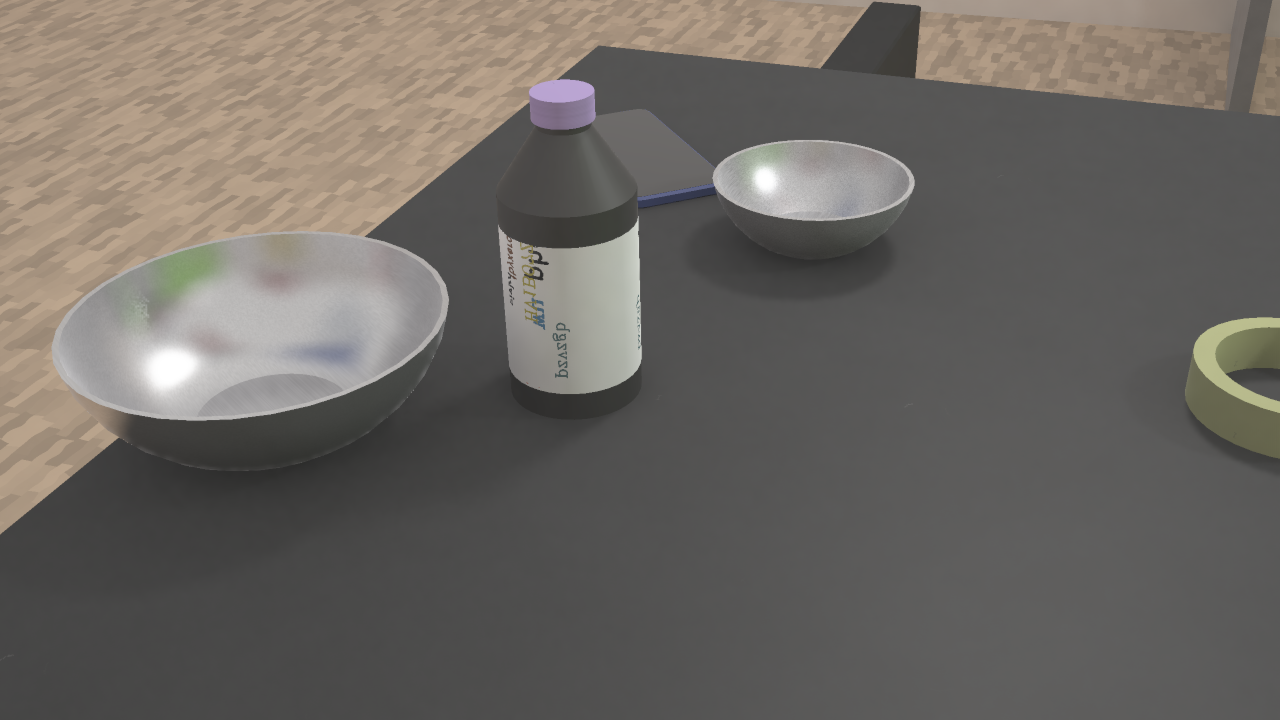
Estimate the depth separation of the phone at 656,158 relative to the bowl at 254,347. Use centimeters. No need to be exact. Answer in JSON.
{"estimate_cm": 22}
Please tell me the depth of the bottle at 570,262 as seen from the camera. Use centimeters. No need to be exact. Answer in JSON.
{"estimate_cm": 66}
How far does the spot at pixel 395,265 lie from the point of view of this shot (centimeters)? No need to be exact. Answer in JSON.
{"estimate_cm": 74}
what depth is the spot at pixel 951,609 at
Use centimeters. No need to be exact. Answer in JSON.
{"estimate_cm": 58}
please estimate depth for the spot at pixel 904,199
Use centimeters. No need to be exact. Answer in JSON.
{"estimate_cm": 82}
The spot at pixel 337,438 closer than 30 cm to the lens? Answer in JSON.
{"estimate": false}
